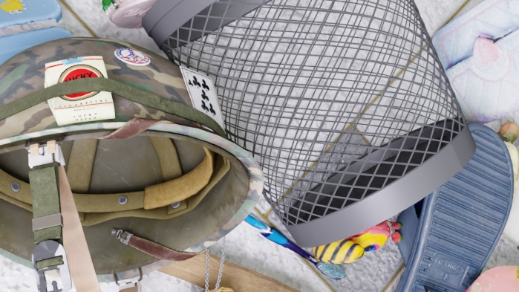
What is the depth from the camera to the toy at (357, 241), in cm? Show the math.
Edge pixels: (315, 257), (400, 226)
Physical size across the line of sight: about 8.9 cm
Size in the image = sqrt((400 - 315)^2 + (257 - 226)^2) = 90 px
Focal length: about 680 px
Depth = focal length * physical size / size in the image = 680 * 8.9 / 90 = 67.2 cm
